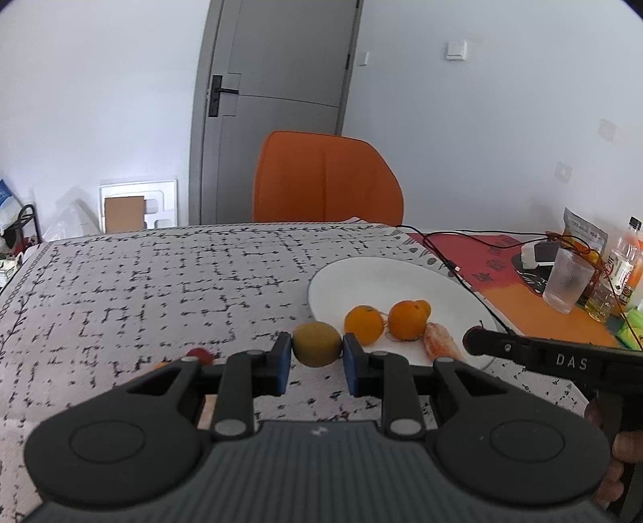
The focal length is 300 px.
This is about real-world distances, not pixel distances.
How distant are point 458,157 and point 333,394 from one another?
3.383 feet

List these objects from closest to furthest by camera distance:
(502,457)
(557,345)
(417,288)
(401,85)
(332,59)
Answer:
(502,457) < (557,345) < (417,288) < (401,85) < (332,59)

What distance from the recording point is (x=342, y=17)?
1.308 m

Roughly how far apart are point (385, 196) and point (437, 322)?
60.7cm

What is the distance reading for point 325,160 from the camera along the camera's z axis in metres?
0.815

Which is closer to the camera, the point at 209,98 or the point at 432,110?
the point at 432,110

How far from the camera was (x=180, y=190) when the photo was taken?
58.77 inches

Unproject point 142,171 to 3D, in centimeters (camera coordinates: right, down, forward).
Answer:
(-95.5, -52.1, 135.2)

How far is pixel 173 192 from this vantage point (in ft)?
4.780

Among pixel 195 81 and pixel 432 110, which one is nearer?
pixel 432 110

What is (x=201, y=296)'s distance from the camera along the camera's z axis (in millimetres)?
301

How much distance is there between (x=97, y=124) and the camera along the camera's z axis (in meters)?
1.109

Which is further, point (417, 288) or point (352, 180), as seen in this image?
point (352, 180)

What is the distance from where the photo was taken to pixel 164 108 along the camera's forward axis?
1237 millimetres

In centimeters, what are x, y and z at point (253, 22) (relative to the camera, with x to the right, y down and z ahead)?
(-34.8, -130.6, 116.1)

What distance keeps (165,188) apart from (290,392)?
5.080 feet

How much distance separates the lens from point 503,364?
276mm

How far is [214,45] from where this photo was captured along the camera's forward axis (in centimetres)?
115.8

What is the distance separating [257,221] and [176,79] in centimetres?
116.3

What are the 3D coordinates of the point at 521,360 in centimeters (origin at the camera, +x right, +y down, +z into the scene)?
(12.0, 5.4, 14.1)

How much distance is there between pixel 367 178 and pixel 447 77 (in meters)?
0.606

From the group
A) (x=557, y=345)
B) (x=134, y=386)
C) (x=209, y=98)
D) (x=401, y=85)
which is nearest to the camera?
(x=134, y=386)

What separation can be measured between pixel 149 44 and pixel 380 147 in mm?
1341
